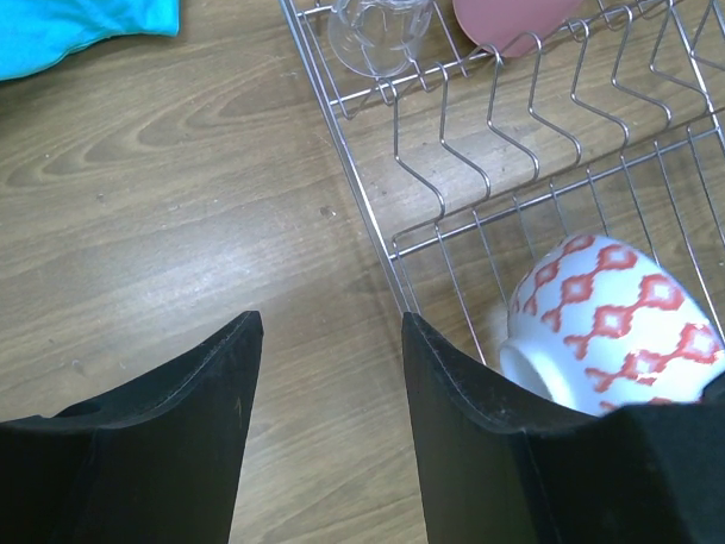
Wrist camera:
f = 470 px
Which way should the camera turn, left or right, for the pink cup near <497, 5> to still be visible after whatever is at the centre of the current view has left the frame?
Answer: Right
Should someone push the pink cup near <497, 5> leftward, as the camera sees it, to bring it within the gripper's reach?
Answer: Yes
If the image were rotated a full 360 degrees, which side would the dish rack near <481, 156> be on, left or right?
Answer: Right
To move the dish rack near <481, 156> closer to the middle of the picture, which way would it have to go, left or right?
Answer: Left
